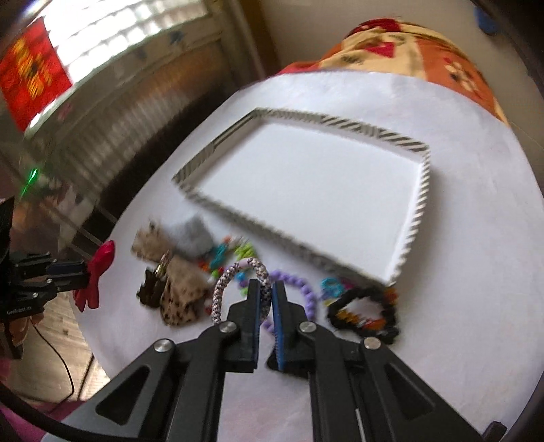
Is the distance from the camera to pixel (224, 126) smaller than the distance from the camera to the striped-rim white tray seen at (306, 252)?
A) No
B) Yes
A

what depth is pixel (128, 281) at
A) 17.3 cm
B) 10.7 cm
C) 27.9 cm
C

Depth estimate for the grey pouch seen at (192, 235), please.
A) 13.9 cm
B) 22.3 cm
B

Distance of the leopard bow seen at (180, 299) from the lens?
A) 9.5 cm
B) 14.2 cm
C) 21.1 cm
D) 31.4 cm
C

